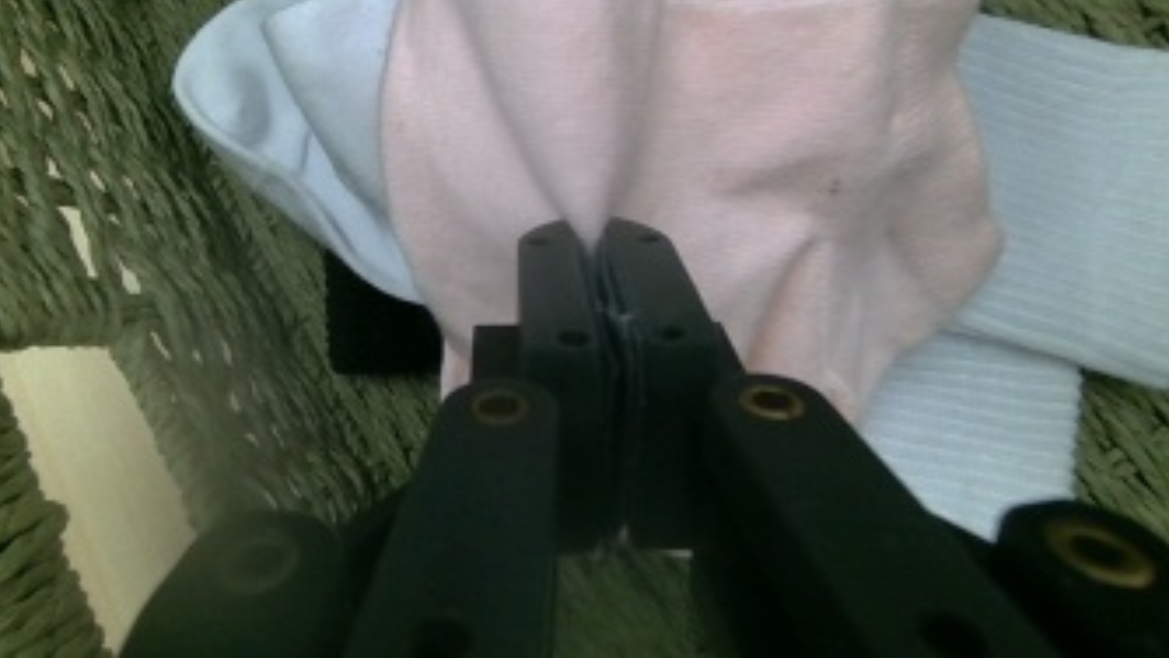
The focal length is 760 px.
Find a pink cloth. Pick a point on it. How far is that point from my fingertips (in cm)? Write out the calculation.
Where the fingertips would meet: at (580, 281), depth ≈ 11.2 cm
Pink cloth: at (673, 50), depth ≈ 10.8 cm
Forward = object depth - fingertip depth = 10.8 - 11.2 = -0.4 cm
Right of the fingertips ≈ 1.3 cm
Down from the fingertips ≈ -3.3 cm
Distance = sqrt(forward^2 + right^2 + down^2) = sqrt((-0.4)^2 + 1.3^2 + (-3.3)^2) = 3.6 cm
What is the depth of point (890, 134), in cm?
10.9
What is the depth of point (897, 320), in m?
0.138
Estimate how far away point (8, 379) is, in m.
0.229
